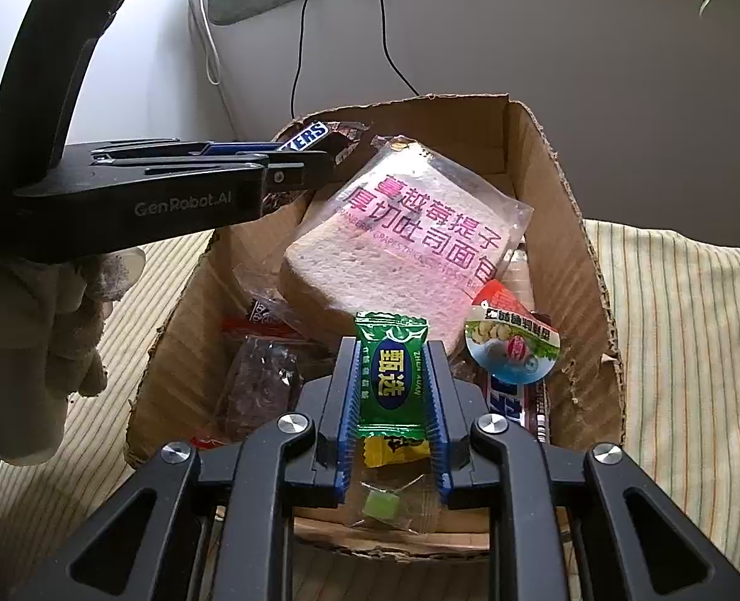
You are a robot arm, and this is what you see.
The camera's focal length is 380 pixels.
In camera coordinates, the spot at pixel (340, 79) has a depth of 50 cm.
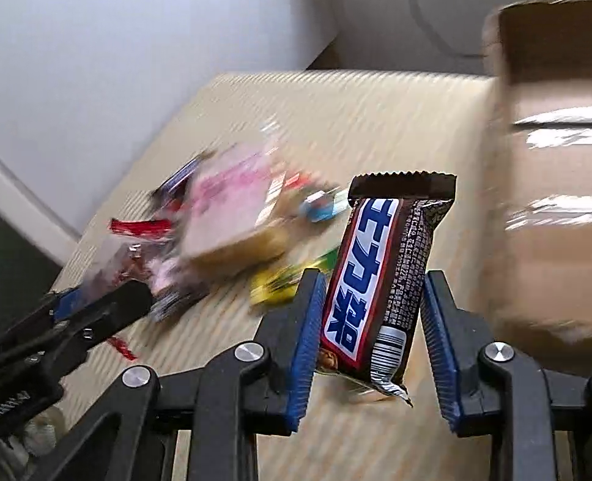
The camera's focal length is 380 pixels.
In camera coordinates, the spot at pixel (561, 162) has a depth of 20 cm.
